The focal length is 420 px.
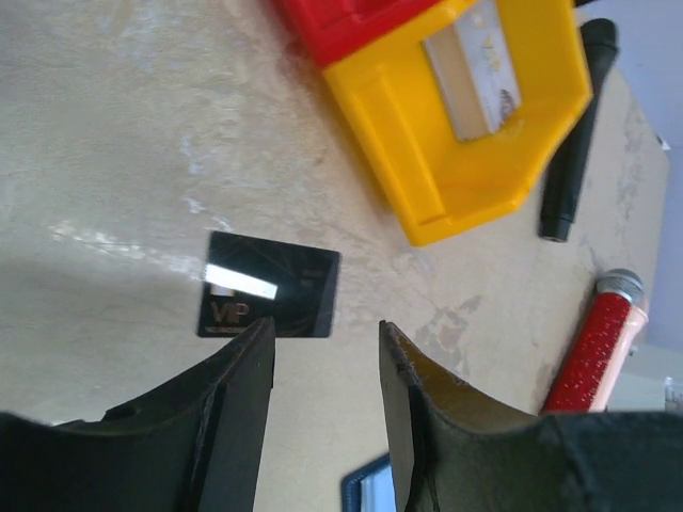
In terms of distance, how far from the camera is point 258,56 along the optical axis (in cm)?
21.7

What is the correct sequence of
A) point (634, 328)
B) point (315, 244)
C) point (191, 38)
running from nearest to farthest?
point (191, 38) → point (315, 244) → point (634, 328)

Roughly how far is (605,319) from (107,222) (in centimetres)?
52.5

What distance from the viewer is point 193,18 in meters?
0.195

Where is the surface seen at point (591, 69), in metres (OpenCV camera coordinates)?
(0.247, -0.192, 0.417)

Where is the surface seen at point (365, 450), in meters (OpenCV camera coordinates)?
(0.012, 0.131, 0.284)

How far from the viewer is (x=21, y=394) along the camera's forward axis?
0.526ft

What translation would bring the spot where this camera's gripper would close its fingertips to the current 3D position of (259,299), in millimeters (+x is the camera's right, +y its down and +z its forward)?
(-40, -3, 77)

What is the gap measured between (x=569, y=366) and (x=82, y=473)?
521 mm

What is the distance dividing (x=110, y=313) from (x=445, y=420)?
16.5 cm

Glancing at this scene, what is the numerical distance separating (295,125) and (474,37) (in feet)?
0.487

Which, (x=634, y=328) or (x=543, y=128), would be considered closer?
(x=543, y=128)

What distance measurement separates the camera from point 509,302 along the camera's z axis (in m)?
0.399

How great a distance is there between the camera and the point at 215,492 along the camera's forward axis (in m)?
0.077

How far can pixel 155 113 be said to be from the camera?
0.186 meters

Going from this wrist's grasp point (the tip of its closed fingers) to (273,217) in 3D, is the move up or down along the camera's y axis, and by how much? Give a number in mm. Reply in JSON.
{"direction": "up", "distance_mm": 48}

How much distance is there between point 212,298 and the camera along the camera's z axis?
0.209m

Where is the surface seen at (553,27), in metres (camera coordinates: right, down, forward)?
(0.141, -0.160, 0.283)

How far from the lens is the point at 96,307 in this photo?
0.575ft

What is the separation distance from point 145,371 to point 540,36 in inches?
12.81

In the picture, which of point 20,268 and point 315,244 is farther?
point 315,244

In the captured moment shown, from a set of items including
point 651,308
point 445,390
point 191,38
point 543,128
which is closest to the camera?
point 445,390

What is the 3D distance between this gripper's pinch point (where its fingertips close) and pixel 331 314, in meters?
0.110

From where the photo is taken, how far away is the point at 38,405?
164mm

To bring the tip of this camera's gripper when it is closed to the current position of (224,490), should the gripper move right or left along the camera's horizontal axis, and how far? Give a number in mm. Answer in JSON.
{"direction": "left", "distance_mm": 17}

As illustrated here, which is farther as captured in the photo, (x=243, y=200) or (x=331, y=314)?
(x=331, y=314)

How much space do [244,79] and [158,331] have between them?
133 millimetres
